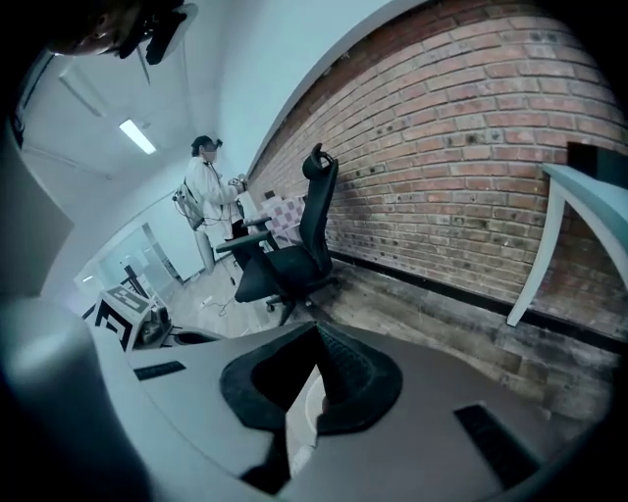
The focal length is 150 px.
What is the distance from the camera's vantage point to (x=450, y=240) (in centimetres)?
58.9

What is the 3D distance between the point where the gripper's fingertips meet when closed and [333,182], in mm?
657

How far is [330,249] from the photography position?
1.658 m

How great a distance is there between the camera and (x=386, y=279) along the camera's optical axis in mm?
1072

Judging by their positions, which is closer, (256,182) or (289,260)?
(289,260)

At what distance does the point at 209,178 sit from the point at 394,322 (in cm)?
165.0

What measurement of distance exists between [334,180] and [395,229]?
0.496 metres

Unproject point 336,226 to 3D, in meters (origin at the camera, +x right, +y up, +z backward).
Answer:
(0.181, 0.205, -1.331)

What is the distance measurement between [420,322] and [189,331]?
3.190ft

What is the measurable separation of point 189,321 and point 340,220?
2.303 metres

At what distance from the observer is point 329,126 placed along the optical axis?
0.791 m

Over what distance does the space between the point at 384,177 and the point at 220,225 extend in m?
1.247

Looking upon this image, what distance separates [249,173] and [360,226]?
2271 millimetres

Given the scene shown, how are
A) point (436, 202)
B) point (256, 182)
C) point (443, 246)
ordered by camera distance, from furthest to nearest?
point (256, 182)
point (443, 246)
point (436, 202)

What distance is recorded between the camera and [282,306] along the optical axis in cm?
125.1

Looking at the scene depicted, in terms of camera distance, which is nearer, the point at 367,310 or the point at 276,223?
the point at 367,310

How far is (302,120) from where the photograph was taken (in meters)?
0.907

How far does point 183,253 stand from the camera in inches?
114.19

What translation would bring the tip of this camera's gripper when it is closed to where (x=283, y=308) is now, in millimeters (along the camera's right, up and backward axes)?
(-283, -465, -1123)

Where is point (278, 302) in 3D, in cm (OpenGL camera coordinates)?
(-32.2, -45.1, -119.3)

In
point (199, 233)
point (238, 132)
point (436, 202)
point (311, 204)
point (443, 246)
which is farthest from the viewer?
point (238, 132)

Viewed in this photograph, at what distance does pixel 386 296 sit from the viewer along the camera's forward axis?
939mm

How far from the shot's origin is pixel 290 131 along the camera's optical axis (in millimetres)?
1077

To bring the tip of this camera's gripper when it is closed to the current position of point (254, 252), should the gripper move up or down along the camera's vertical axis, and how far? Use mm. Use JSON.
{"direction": "up", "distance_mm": 40}

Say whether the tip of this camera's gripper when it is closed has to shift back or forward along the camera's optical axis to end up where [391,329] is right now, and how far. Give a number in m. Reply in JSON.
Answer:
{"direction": "forward", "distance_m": 0.619}

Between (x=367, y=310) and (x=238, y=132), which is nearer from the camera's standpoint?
(x=367, y=310)

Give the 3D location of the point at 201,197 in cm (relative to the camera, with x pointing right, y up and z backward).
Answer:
(-91.9, 41.7, -97.9)
